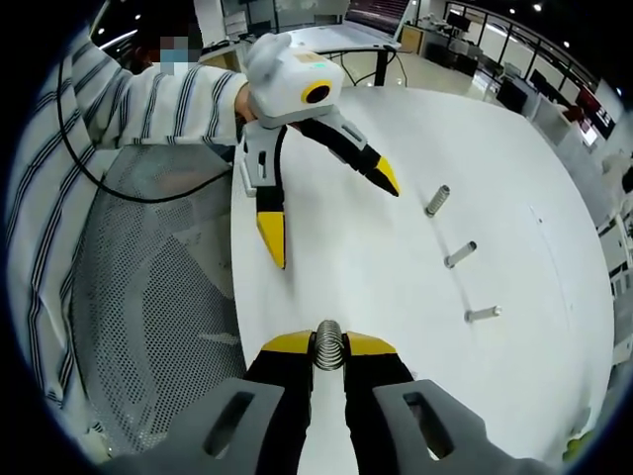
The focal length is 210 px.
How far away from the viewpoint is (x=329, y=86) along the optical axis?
0.447 feet

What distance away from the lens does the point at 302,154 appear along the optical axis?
1.063 feet

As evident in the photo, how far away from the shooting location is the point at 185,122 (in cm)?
17.0

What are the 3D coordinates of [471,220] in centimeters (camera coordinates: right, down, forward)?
(22.7, -3.3, 26.8)

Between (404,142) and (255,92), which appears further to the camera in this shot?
(404,142)

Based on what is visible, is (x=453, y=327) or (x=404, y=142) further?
(x=404, y=142)

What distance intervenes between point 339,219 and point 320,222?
2.5 centimetres

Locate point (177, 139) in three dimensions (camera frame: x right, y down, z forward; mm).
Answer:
(-173, -120, 179)

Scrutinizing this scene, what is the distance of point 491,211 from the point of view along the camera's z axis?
0.904ft

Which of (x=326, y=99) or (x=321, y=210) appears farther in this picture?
(x=321, y=210)

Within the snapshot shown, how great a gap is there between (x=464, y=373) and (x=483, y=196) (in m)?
0.288

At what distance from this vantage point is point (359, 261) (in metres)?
0.246

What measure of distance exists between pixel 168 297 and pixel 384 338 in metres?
0.246

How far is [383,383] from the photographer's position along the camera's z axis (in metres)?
0.060

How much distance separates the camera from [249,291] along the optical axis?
0.233m

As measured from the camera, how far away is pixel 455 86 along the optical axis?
2165 millimetres

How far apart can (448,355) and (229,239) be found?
0.336 meters
